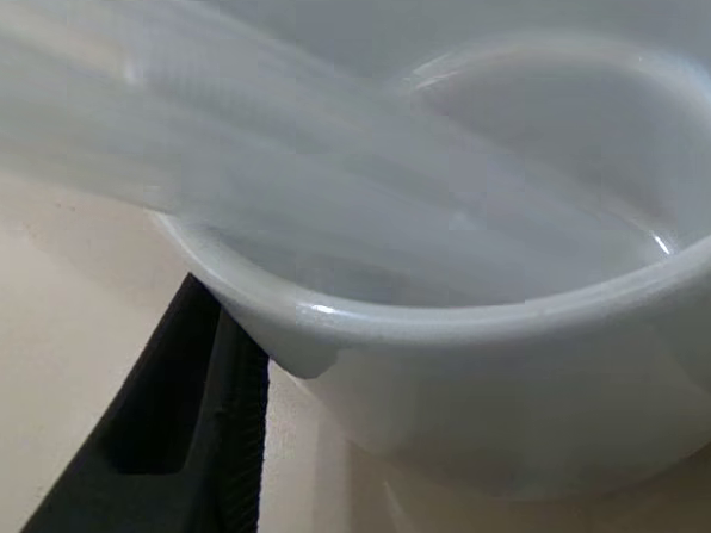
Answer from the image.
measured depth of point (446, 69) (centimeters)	13
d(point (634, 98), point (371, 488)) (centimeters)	8
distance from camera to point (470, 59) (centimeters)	13
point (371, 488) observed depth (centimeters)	14
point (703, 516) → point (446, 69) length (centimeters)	9
